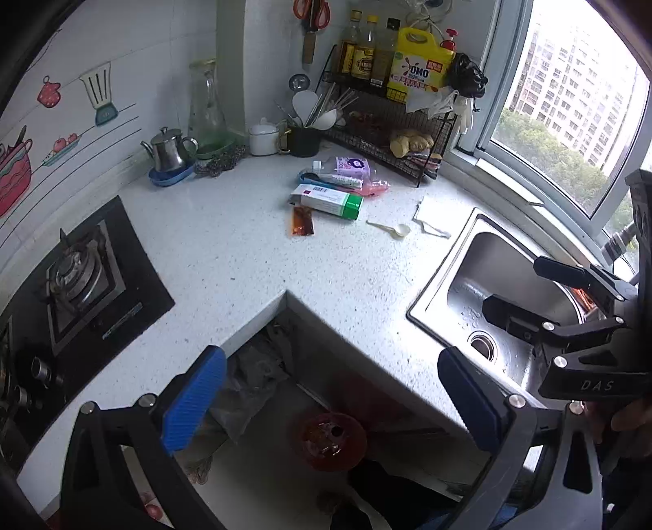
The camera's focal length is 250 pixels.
The camera's distance to the red bin @ <331, 440> is greater than its distance to the white plastic spoon @ <391, 229> by 13 in.
Given the white speckled counter @ <253, 261> and the small steel pot @ <169, 149>, the farther one from the lens is the small steel pot.
Checking the surface at <444, 297> against the purple-labelled bottle @ <346, 167>, the one with less depth is the surface at <444, 297>.
Out of the orange sauce packet @ <302, 220> and the surface at <399, 467>, closest to the camera is the orange sauce packet @ <302, 220>.
Relative to the camera, the surface at <496, 237> sits at a depth of 19 in.
Between the surface at <190, 162> and the surface at <289, 226>, the one that comes first in depth is the surface at <289, 226>.
Of the surface at <193, 208> and the surface at <520, 183>, the more distant from the viewpoint is the surface at <520, 183>.
From the lens, the crumpled white tissue @ <430, 218> is about 18 in away.
